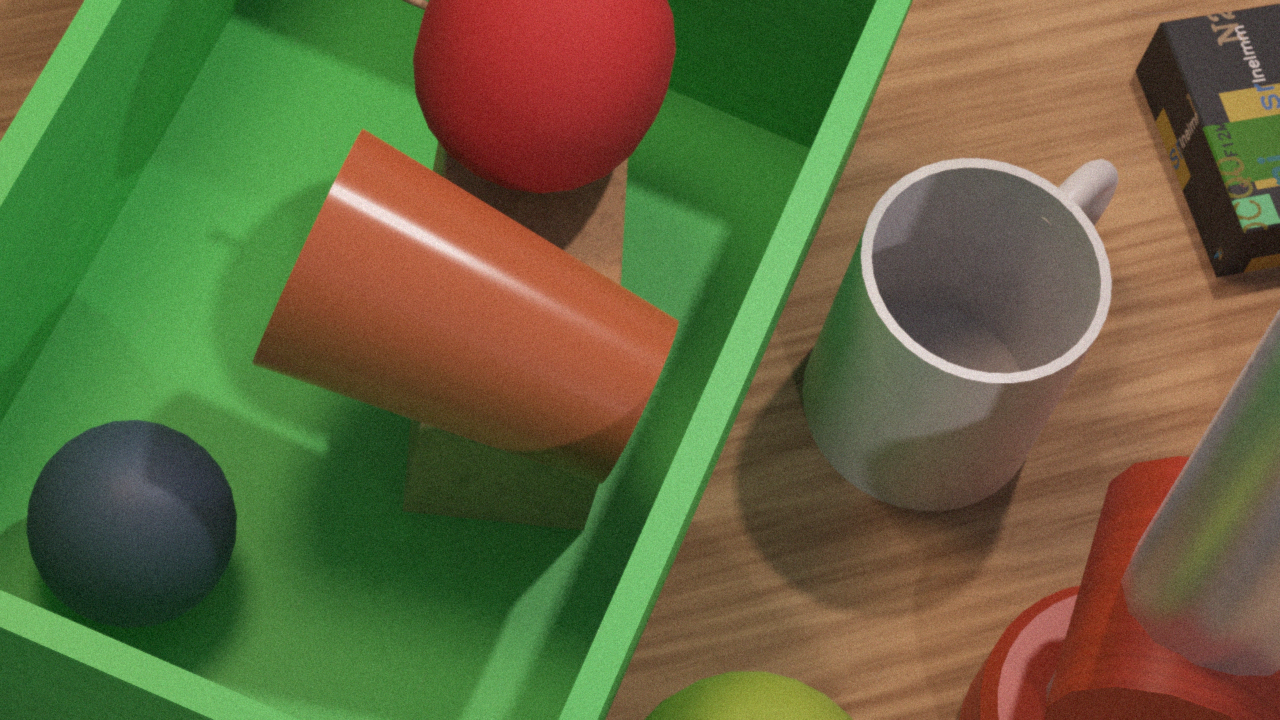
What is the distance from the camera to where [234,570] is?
932 millimetres

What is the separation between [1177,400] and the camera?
3.305ft

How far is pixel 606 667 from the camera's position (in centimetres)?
80.8

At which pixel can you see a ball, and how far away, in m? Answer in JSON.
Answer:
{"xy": [131, 523], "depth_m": 0.875}

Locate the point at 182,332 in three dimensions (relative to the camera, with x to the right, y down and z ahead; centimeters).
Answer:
(-13.3, -0.8, 96.4)

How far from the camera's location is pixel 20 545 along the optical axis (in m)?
0.93

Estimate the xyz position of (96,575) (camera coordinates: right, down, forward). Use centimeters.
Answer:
(-14.4, 5.7, 87.8)

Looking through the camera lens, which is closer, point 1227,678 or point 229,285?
point 1227,678

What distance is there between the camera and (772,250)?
2.854 ft

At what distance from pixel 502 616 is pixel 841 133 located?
17.0 centimetres

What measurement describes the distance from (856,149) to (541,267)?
7.84 inches

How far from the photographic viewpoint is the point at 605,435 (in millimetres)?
860

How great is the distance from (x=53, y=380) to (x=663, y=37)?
0.675ft

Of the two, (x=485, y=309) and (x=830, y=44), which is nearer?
(x=485, y=309)

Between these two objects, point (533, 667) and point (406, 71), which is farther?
point (406, 71)

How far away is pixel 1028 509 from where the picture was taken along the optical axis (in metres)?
0.98

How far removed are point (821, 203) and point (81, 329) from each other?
22.8 centimetres

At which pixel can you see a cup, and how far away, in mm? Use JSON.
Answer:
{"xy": [464, 319], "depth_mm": 849}

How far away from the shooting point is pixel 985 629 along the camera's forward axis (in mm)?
962
